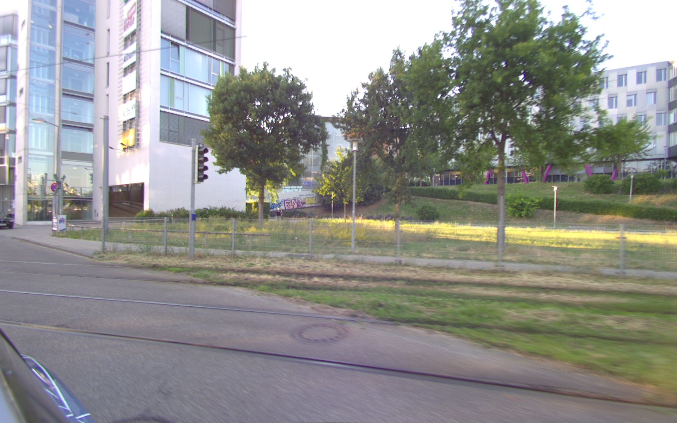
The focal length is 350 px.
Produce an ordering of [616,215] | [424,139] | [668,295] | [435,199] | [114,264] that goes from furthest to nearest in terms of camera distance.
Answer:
[435,199]
[616,215]
[424,139]
[114,264]
[668,295]

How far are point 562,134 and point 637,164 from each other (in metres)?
73.2

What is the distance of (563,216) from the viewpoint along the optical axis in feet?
139

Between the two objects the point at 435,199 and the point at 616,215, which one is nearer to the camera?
the point at 616,215

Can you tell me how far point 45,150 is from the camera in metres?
35.5

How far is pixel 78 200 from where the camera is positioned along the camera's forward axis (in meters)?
37.2

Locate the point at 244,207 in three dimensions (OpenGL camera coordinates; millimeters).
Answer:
(-9229, 292, -36428)

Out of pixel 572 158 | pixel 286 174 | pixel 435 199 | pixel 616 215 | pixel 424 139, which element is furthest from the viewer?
pixel 435 199

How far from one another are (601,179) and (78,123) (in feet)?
204

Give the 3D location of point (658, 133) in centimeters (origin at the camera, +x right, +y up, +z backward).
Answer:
(1087, 250, -1175)

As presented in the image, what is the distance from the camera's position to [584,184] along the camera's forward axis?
47344 mm

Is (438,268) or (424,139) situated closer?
(438,268)

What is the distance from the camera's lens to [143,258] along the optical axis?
10.9 metres

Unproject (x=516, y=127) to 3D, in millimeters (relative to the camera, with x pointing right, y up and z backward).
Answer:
(6655, 2930, -12782)

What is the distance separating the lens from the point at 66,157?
120 ft

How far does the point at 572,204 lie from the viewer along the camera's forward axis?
4248 centimetres

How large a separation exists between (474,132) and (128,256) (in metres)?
13.4

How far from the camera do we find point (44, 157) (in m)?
40.9

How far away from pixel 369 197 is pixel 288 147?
3926cm

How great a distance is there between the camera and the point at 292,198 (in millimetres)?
67147

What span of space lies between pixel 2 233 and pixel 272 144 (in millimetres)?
19746

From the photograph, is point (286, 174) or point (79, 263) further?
point (286, 174)

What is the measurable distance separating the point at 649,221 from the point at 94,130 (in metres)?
59.9
